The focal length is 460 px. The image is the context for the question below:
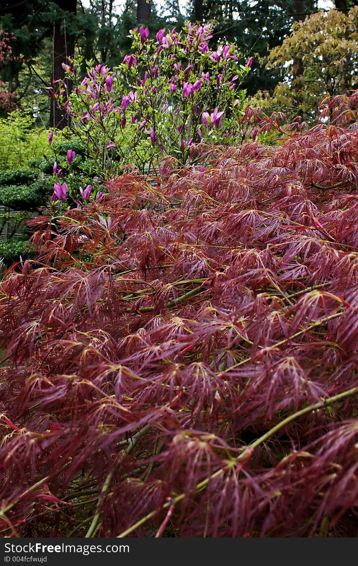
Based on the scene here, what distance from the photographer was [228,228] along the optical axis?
1953 mm

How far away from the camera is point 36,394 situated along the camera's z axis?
1547mm

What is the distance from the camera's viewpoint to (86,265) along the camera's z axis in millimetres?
2447

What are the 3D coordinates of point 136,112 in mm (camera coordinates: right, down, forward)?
(-444, -1786, 4852)

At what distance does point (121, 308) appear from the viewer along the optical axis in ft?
7.26

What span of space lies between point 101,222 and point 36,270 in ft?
1.60

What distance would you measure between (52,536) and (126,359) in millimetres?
1047

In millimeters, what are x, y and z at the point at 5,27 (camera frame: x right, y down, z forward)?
(-4797, -7053, 12836)

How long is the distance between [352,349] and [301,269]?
1.73 ft

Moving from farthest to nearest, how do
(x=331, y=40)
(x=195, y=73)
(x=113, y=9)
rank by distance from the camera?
(x=113, y=9) → (x=331, y=40) → (x=195, y=73)

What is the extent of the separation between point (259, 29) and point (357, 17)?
8.43 meters

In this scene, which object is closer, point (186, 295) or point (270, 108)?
point (186, 295)

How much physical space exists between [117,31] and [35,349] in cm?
1333

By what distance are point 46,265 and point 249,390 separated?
1.36 m

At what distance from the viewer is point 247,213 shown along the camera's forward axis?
1.93m

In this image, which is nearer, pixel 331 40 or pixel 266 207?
pixel 266 207

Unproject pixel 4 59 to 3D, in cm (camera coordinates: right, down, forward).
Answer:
(-499, -641, 1330)

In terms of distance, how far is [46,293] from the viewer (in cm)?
189

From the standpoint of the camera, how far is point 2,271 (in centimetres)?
700

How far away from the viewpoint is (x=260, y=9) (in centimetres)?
1523

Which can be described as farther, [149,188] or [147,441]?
[149,188]

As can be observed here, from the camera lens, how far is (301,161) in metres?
2.41

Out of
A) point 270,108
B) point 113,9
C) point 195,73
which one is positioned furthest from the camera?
point 113,9
